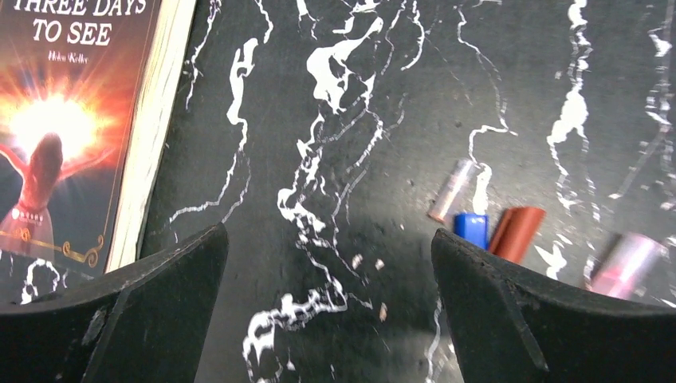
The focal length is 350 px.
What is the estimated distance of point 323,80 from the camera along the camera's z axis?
0.193 meters

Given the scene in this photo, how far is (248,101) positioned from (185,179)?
59 mm

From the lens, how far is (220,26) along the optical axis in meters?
0.209

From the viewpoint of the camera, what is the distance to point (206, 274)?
0.126m

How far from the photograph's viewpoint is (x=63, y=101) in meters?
0.211

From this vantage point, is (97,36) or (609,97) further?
(97,36)

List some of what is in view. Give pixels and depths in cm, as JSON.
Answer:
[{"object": "glossy book", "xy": [72, 120], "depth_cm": 20.7}, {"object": "red cap", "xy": [518, 233], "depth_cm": 15.7}, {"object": "blue cap", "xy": [471, 229], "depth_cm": 16.1}, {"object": "pale pink cap", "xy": [452, 190], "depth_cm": 16.8}, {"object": "blurred purple cap", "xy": [630, 263], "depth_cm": 15.1}]

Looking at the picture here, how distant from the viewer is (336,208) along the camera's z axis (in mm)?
184

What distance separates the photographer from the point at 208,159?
0.658 ft

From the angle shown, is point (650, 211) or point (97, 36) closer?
point (650, 211)

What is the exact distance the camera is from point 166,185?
20.4cm

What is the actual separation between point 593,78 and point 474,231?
9.7cm

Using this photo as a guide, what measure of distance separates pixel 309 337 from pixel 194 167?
0.116m

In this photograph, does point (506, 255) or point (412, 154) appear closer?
point (506, 255)

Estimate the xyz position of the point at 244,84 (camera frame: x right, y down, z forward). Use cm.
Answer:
(-5.1, -6.5, 20.2)

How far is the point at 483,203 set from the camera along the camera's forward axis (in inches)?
6.72

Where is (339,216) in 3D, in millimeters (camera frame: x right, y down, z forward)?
(4, 12, 183)

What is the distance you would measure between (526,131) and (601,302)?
0.382 feet
